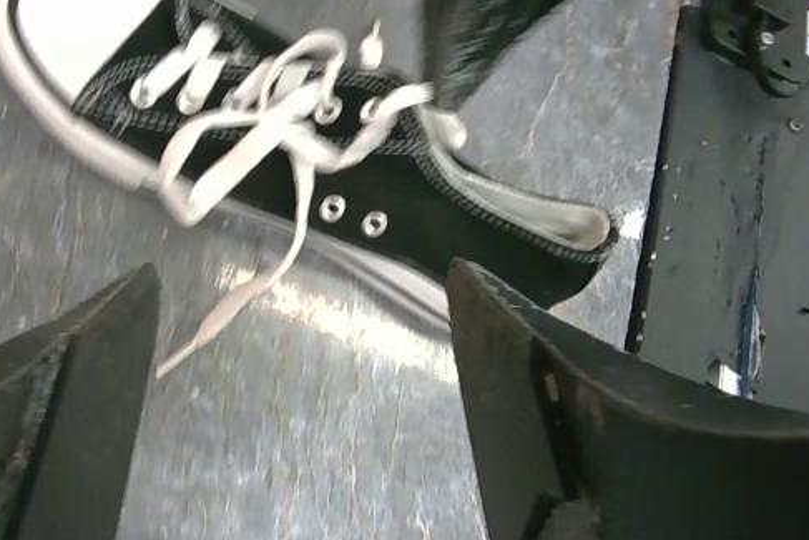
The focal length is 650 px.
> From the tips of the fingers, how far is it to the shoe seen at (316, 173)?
The gap from the gripper tips to the shoe seen at (316, 173) is around 103 millimeters.
